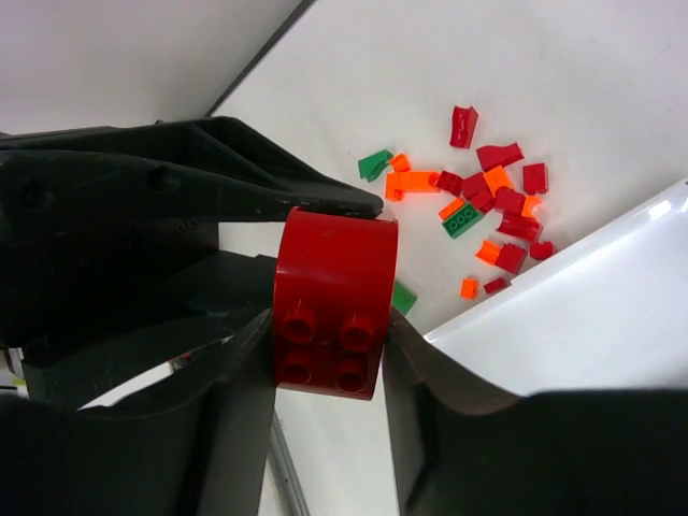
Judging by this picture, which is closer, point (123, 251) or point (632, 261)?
point (123, 251)

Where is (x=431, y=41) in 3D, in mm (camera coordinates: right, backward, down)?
(82, -402, -210)

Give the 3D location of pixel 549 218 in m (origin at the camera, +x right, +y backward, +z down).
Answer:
(0.158, -0.327, -0.033)

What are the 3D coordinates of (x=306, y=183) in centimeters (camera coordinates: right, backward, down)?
(-1.5, -16.8, -3.1)

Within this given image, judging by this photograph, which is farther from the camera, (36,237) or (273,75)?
(273,75)

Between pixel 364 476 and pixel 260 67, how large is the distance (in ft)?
1.60

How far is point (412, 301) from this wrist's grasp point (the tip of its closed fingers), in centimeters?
24.1

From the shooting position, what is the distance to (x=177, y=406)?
0.216 feet

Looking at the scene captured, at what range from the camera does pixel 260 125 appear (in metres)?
0.53

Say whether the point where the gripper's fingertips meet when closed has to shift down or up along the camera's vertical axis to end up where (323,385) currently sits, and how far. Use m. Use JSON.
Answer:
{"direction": "down", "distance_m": 0.018}

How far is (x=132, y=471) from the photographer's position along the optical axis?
51 millimetres

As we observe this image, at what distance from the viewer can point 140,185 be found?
0.409ft

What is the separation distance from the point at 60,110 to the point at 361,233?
63.4 centimetres

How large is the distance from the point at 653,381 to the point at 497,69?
0.882ft

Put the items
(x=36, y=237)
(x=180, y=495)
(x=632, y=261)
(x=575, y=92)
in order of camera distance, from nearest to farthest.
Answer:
(x=180, y=495) < (x=36, y=237) < (x=632, y=261) < (x=575, y=92)

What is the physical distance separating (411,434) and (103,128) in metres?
0.13

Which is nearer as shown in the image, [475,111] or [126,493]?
[126,493]

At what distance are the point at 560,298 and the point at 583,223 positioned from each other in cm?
5.8

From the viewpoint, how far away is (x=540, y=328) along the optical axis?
31.8 cm

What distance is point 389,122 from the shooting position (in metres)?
0.42

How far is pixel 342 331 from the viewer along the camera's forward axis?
11.6 cm

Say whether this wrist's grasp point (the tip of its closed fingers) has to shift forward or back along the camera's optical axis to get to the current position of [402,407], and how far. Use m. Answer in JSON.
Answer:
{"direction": "back", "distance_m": 0.067}

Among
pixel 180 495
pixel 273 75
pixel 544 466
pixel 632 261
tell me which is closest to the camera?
pixel 544 466

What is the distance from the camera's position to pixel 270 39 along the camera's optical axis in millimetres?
610

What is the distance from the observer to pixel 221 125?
0.18 metres

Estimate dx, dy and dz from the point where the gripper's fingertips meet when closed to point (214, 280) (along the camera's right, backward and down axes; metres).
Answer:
(-0.049, -0.027, -0.011)
